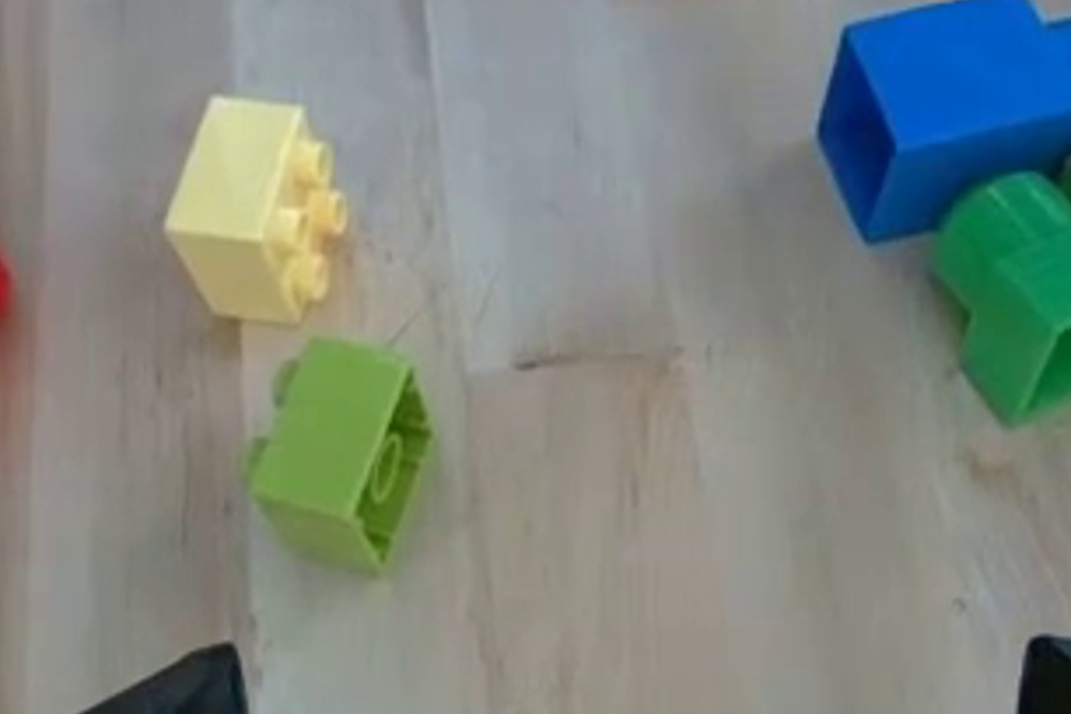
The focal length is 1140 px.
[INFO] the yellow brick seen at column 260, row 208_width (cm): 3.4
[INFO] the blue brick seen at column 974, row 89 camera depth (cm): 21.8
